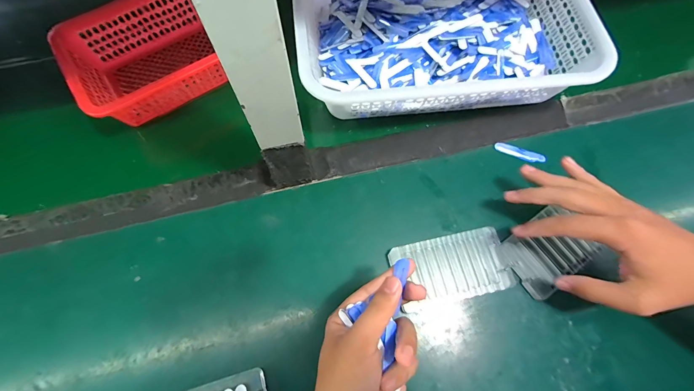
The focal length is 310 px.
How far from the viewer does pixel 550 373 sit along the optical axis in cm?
31.5

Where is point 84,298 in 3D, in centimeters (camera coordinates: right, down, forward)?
(-27.9, 10.9, 33.4)

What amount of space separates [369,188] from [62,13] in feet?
2.042

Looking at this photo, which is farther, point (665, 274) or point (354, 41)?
point (354, 41)

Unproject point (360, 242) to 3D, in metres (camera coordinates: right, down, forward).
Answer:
(0.015, 0.054, 0.359)

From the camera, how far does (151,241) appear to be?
350 millimetres

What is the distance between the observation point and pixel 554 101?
0.425 meters

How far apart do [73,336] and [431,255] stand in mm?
381

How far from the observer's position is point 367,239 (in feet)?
1.180

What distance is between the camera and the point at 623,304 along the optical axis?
10.58 inches

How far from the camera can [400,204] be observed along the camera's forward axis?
1.226 ft

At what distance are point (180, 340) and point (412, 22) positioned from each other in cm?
47.1

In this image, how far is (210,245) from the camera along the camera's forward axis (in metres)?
0.348

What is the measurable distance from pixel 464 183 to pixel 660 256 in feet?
0.598

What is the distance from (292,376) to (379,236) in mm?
169

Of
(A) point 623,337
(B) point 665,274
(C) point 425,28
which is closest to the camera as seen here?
(B) point 665,274

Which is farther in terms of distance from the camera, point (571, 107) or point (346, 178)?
point (571, 107)

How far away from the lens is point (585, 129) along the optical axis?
417mm

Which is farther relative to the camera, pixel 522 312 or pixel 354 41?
pixel 354 41

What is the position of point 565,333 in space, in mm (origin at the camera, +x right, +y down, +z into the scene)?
(229, 145, 329)

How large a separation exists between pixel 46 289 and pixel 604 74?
648 mm

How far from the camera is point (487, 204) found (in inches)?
14.78

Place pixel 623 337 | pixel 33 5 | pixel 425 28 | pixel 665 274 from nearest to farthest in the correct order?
pixel 665 274, pixel 623 337, pixel 425 28, pixel 33 5
